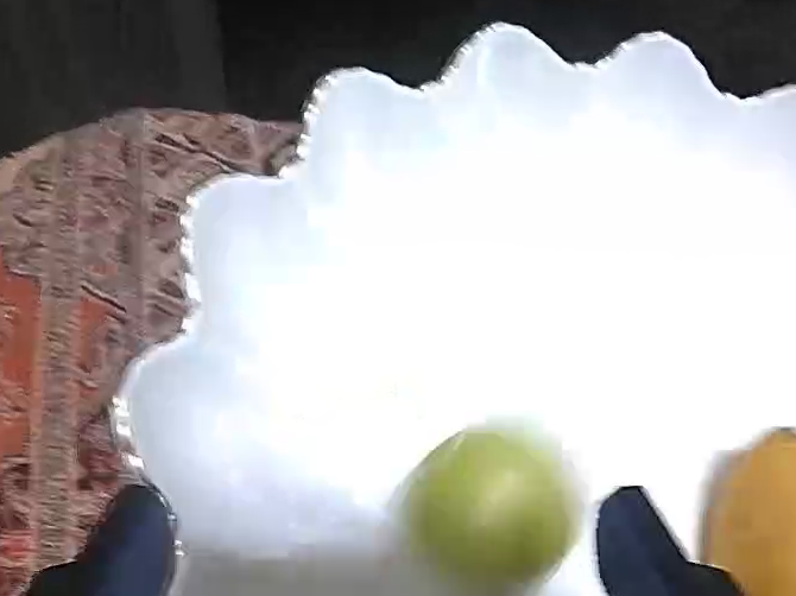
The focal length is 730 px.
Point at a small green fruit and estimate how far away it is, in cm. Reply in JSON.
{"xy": [493, 499], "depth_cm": 18.4}
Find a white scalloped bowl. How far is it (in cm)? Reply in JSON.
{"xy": [625, 258], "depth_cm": 25.4}
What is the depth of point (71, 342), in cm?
24.8
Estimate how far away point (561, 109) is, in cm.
24.8
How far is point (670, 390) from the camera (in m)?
0.236
